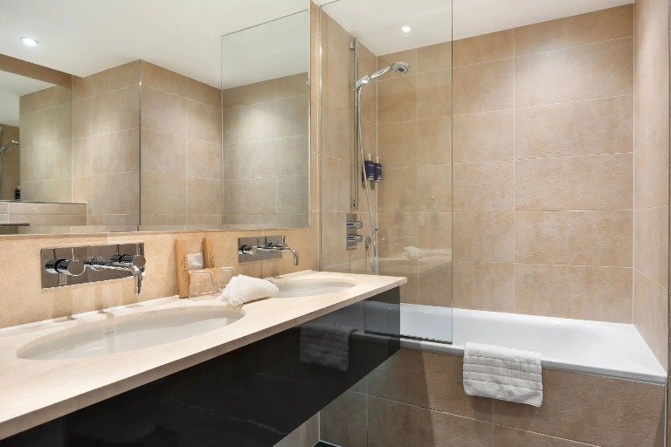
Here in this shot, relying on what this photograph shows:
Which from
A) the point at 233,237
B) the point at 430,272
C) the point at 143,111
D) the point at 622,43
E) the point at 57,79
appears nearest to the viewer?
the point at 57,79

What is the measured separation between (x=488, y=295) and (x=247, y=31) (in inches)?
90.3

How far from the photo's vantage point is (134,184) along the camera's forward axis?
134cm

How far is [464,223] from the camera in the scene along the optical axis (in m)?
2.95

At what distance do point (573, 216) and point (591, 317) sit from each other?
0.66 metres

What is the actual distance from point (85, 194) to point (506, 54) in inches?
108

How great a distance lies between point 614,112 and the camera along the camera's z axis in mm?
2527

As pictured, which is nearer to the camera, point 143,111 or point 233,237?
point 143,111

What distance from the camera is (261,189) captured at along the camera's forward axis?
1974mm

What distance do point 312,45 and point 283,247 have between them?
1.20 meters

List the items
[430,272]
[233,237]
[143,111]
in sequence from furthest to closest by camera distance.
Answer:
[430,272]
[233,237]
[143,111]

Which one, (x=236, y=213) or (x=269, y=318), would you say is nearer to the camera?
(x=269, y=318)

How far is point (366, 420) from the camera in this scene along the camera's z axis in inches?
84.8

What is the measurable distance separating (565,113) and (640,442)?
1.93m

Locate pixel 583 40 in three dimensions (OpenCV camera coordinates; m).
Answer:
(1.60, -1.18, 2.61)

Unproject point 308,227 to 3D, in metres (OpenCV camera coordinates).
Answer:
(-0.15, 0.02, 2.27)

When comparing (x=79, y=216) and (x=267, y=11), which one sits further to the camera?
(x=267, y=11)

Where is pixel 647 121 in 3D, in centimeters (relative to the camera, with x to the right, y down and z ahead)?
(161, -52, 208)

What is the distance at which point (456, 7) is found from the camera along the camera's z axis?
2521mm

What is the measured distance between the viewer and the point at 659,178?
1816mm

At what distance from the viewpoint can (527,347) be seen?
253 cm

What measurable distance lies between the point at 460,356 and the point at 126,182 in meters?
1.60

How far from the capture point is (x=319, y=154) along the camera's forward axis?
2363 millimetres
